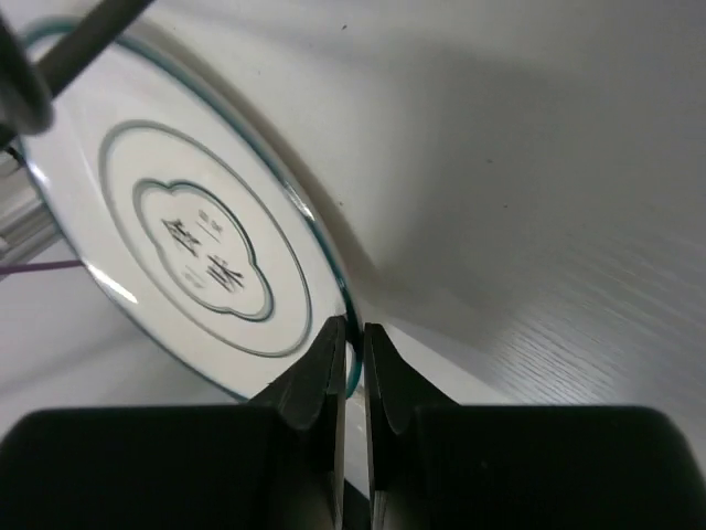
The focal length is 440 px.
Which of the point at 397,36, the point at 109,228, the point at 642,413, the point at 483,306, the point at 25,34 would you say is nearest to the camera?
the point at 642,413

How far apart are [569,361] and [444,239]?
4.2cm

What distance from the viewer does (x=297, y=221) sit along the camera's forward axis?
0.136 m

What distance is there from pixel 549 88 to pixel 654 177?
0.064 ft

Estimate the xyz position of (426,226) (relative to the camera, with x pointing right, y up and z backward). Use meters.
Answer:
(0.015, 0.010, -0.102)

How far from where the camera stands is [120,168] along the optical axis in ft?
0.606

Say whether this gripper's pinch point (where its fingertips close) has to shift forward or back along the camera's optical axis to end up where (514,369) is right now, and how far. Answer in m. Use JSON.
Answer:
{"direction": "back", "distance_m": 0.027}

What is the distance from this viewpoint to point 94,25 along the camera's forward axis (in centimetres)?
9.6

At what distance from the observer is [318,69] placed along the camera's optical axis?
0.090m

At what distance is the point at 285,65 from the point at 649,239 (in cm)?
7.9

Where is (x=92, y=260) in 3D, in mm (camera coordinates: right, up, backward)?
(-155, 6, -248)

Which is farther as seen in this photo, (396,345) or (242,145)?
(396,345)

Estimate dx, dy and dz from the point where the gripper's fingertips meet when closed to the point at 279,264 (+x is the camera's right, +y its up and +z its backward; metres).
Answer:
(-0.027, 0.024, -0.011)

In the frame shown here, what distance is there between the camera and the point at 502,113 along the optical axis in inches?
2.73

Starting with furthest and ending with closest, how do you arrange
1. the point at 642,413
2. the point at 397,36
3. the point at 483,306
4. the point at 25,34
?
the point at 25,34
the point at 483,306
the point at 397,36
the point at 642,413

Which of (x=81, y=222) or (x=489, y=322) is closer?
(x=489, y=322)

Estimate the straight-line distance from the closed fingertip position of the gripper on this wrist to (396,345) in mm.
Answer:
24

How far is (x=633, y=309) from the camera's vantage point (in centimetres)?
8.0

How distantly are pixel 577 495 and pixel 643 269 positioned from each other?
5.6 centimetres

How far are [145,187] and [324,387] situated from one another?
13.8 cm

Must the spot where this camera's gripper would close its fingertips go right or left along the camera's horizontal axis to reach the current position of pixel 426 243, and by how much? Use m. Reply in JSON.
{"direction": "right", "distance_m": 0.019}

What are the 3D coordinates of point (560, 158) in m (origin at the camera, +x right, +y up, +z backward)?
(0.032, 0.018, -0.068)

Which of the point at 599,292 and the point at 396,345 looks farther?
the point at 396,345

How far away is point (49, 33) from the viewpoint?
0.154 m

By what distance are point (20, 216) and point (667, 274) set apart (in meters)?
0.516

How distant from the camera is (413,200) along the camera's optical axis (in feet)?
0.324

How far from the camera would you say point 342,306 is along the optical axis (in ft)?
0.497
